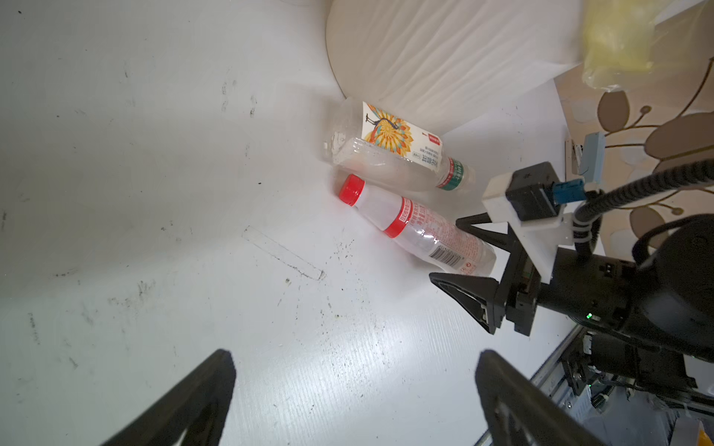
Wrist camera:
distance from camera to pixel [542, 57] = 19 cm
estimated 3D distance, pixel [94, 401] to pixel [542, 57] = 40 cm
pixel [371, 59] vs pixel [94, 401] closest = pixel [94, 401]
pixel [314, 136] z-depth = 28 cm
pixel [67, 80] depth value = 19 cm
depth at pixel [219, 278] = 21 cm
